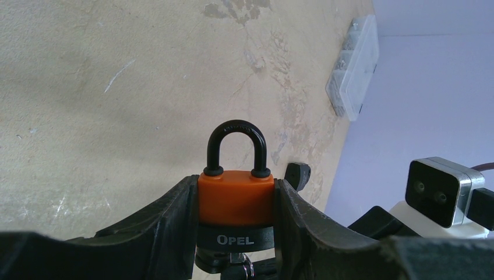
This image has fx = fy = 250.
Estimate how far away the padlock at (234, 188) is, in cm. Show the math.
Real span ≈ 7.1 cm
Opposite edges: (234, 252), (236, 120)
Span in pixels = √((236 - 234)² + (252 - 120)²) = 132 px
Distance = focal length · real span / span in pixels = 250 · 7.1 / 132 = 13.4 cm
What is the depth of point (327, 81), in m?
0.528
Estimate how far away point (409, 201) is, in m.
0.207
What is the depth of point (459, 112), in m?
0.620
